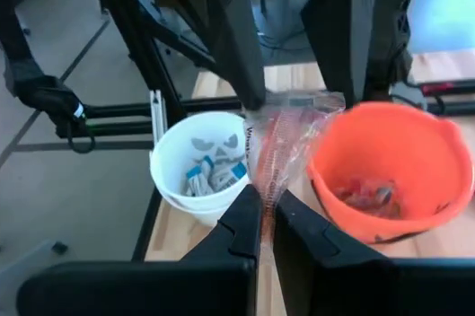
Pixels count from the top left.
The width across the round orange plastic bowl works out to 6.6 inches.
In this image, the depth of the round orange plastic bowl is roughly 15.6 inches.
